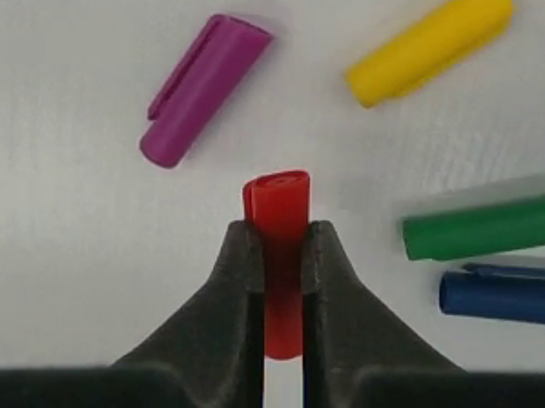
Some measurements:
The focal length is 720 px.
From where this photo was taken, how far away is the spot at pixel (310,170)?

0.183 meters

Report the depth value at the spot at pixel (113,173).

0.185 meters

Please report the distance between the lens and the spot at pixel (336,117).

0.177 meters

Is the spot at pixel (520,226) nearer than 0.095 meters to the camera or not?

No

How distant is the spot at pixel (150,71) from the spot at pixel (113,173)?

0.029 meters

How far is the spot at pixel (150,71) from me, looking through this camera?

0.174 meters

Estimate how far from the lens the spot at pixel (367,102) is.

0.169 meters

